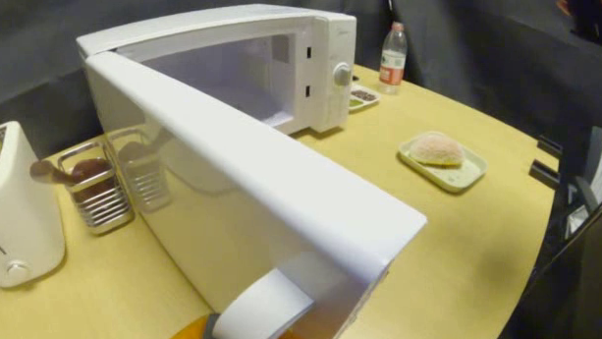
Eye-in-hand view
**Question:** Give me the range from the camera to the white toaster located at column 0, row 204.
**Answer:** Estimated at 22 cm.

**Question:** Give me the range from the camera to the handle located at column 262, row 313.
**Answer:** Estimated at 11 cm.

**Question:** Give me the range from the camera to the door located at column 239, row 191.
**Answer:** Estimated at 13 cm.

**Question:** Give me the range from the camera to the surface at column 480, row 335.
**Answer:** Estimated at 31 cm.

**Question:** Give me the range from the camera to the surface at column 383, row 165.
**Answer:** Estimated at 58 cm.

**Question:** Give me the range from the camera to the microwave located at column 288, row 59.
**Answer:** Estimated at 52 cm.

